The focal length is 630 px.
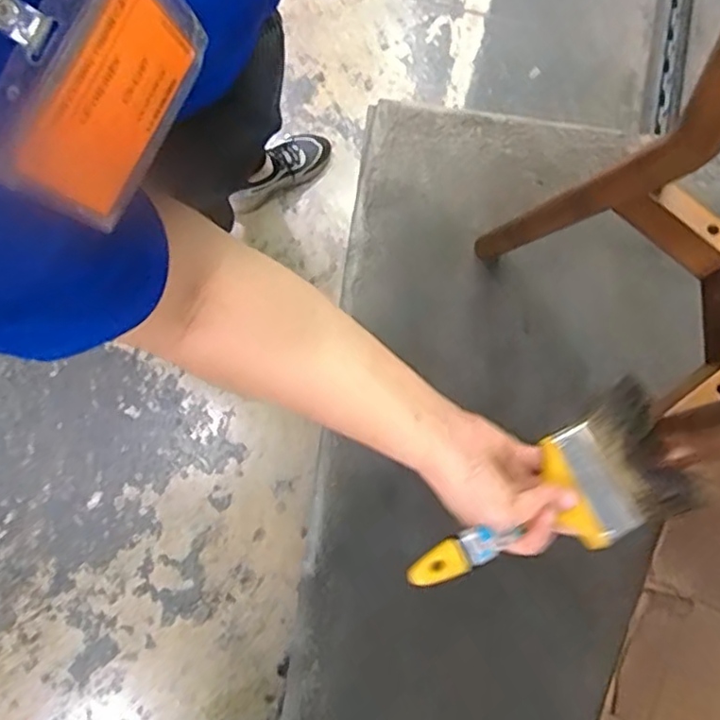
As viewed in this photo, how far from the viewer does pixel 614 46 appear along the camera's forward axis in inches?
56.80

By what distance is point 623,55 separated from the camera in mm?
1436

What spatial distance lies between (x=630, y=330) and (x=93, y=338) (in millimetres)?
775

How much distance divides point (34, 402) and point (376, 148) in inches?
33.70

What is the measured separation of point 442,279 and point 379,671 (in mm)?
548

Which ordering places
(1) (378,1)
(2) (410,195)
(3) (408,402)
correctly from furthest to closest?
(1) (378,1)
(2) (410,195)
(3) (408,402)

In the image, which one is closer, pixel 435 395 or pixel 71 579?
pixel 435 395

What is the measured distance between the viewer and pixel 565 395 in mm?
914

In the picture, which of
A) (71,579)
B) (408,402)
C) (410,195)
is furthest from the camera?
(71,579)

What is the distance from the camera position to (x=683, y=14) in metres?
1.419

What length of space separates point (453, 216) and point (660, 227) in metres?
0.433

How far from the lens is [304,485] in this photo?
129.7 centimetres

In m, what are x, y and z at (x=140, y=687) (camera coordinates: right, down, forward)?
(-0.413, 0.611, 1.258)

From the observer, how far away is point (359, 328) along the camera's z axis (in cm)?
47.7

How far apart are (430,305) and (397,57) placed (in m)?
0.794

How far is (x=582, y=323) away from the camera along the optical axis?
93.1 cm

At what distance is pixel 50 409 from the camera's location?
1.300 metres

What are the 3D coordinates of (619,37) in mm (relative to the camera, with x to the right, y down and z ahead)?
(623, -774, 1440)

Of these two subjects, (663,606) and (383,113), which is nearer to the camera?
(663,606)

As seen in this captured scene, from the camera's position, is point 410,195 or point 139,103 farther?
point 410,195

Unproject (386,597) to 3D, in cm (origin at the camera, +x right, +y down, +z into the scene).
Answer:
(3.7, 31.8, 88.8)

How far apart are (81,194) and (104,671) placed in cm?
125.8

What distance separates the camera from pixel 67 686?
124.8 cm
